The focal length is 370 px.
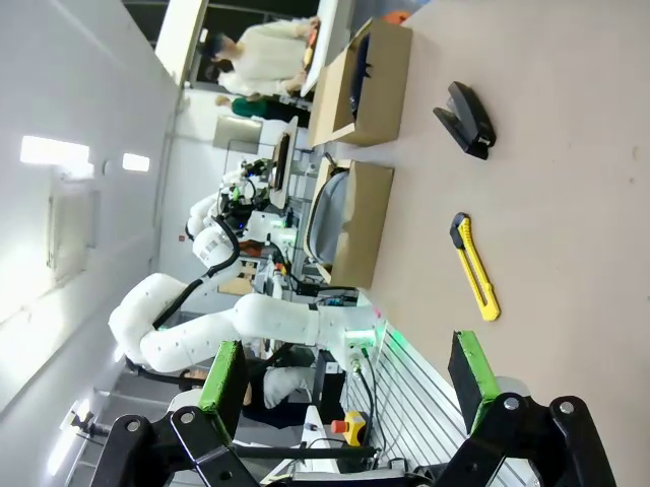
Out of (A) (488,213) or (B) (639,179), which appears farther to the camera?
(A) (488,213)

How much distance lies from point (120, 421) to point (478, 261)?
15.41 inches

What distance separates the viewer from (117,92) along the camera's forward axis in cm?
333.5

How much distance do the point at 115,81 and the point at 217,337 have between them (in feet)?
12.028

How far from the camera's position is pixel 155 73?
178.53 inches

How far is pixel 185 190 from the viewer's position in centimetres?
589.3

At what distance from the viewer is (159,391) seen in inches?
149.77

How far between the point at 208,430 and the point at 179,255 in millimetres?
6396

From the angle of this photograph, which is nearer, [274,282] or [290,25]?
[290,25]

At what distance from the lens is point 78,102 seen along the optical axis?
2.544 metres

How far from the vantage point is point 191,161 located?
588.0cm

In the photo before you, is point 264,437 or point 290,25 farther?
point 264,437

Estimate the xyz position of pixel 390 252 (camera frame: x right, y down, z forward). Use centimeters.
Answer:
(11.8, 0.0, 65.9)

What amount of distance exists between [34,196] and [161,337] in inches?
85.97

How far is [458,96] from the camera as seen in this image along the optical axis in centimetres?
42.9

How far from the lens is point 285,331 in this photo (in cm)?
94.2

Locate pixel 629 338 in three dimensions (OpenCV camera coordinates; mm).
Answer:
(225, 64, 202)

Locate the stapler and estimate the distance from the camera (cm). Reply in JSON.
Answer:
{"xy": [467, 120], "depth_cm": 40.7}

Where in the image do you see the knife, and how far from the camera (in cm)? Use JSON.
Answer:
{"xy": [475, 267], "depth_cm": 39.7}
